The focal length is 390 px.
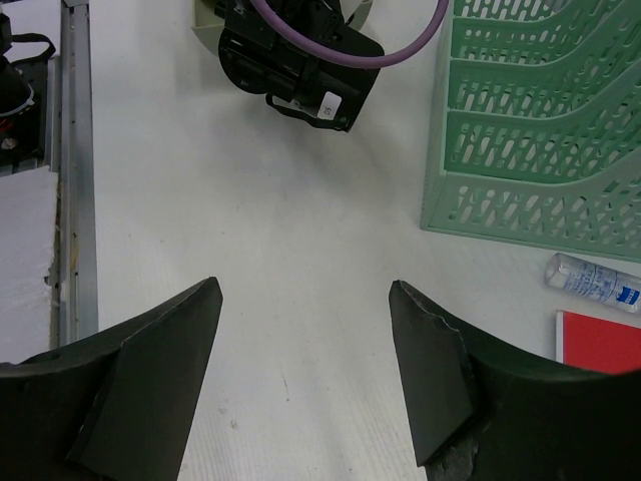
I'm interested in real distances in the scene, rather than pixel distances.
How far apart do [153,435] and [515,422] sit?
7.9 centimetres

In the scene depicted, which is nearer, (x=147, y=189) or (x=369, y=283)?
(x=369, y=283)

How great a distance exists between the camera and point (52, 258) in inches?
16.05

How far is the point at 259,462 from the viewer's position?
30.7cm

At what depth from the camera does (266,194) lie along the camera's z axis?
44.2 cm

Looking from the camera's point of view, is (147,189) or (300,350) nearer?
(300,350)

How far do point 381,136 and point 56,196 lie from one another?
0.390m

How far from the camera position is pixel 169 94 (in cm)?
53.7

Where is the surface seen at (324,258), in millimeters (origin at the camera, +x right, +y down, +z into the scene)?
(3, 12, 398)

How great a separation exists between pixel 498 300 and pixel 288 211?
228 millimetres

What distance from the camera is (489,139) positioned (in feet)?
1.293

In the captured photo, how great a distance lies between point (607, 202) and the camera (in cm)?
32.5

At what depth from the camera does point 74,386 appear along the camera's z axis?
0.200 feet

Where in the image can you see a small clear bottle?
(591, 281)

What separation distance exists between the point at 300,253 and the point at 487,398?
0.337m

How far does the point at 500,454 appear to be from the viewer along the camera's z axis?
67 millimetres

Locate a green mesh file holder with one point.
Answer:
(541, 130)

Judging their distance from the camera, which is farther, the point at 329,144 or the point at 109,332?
the point at 329,144

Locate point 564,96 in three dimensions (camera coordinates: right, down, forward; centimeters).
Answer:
(26.5, -16.3, 42.1)
